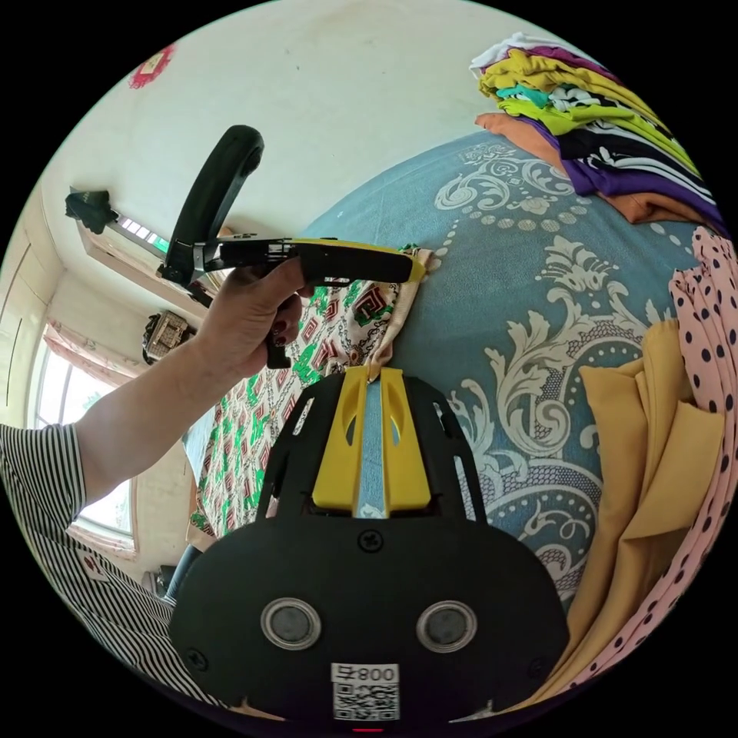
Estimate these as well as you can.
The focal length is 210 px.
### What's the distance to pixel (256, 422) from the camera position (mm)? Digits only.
337

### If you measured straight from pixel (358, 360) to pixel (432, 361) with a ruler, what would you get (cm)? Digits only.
7.7

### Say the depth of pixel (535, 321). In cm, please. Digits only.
12.1

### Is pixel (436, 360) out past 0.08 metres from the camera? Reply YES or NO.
YES

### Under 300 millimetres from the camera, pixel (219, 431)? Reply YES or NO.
NO

